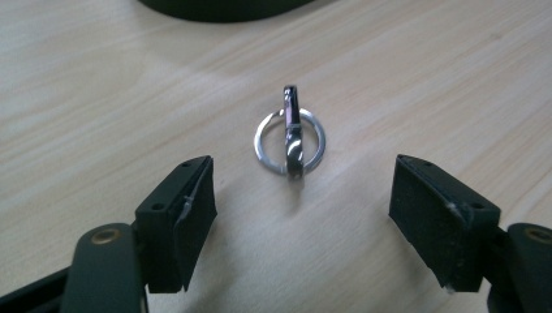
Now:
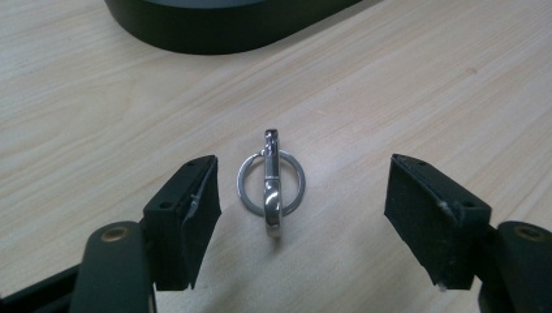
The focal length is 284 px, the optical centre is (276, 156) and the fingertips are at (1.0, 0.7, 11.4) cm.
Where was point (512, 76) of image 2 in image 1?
[541, 40]
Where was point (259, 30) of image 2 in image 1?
out of view
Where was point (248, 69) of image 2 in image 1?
[263, 36]
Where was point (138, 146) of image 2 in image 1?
[153, 108]
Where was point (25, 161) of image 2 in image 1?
[39, 122]
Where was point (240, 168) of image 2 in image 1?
[257, 129]
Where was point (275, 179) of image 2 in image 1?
[296, 127]
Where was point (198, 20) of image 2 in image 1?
out of view
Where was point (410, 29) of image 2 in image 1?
out of view
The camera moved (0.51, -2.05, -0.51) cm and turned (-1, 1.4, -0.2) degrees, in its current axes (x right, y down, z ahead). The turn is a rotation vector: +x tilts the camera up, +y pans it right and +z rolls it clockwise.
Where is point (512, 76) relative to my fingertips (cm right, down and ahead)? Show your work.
In image 1: (541, 40)
Lens distortion: small
Without the rotation = (541, 40) rotated by (1, -1.4, 0.2) degrees = (531, 38)
Disparity in y = 38 - 76 = -38 px
Pixels from centre = 38 - 156 = -118 px
Depth = (focal length * move down - pixels from centre * move ahead) / disparity = (284 * (-2.05) - (-118) * (-0.51)) / (-38) = (-582.2 - 60.18) / (-38) = -642.38 / (-38) = 16.9 cm
Right of the camera ≈ 14.2 cm
Down from the camera ≈ -4.8 cm
From the fingertips = (right, down, depth) - fingertips = (14.2, -4.8, 16.9) - (1.0, 0.7, 11.4) = (13.2, -5.5, 5.5) cm
Is that point where the fingertips would close? no
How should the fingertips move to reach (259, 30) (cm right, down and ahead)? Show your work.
In image 1: out of view, so can't triangulate
Depth by eye ≈ 16.0 cm
Right of the camera = (x - centre x) * depth / focal length = (259 - 276) * 16.0 / 284 = -1.0 cm
Down from the camera = (y - centre y) * depth / focal length = (30 - 156) * 16.0 / 284 = -7.1 cm
From the fingertips = (right, down, depth) - fingertips = (-1.0, -7.1, 16.0) - (1.0, 0.7, 11.4) = (-2.0, -7.8, 4.6) cm
Is that point where the fingertips would close? no
